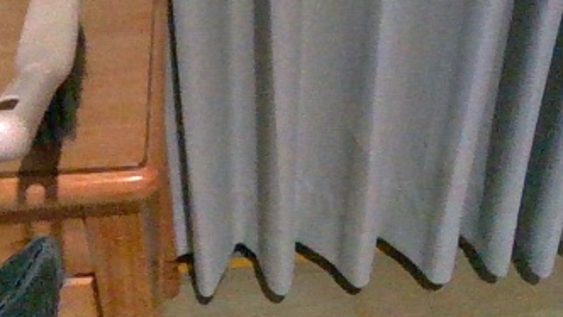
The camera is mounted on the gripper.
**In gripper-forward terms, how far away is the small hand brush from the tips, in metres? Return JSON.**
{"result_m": 0.200}

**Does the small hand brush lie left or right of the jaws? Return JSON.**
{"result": "left"}

